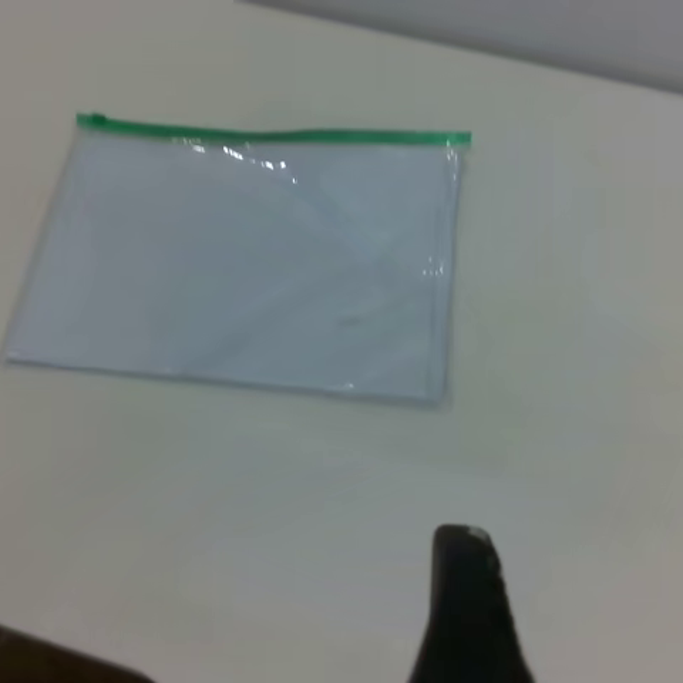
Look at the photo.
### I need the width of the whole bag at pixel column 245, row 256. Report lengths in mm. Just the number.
317

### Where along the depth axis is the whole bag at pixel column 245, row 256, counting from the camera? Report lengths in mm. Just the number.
660

